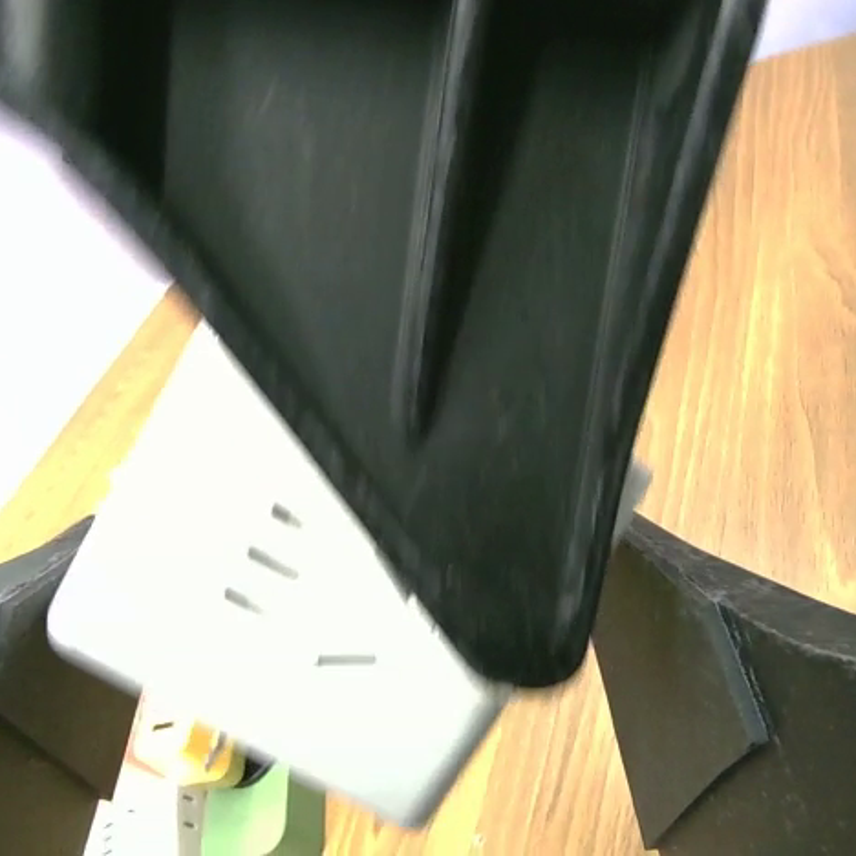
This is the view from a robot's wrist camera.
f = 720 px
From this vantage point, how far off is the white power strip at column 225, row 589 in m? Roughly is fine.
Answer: 0.09m
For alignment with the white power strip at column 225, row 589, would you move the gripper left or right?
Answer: left
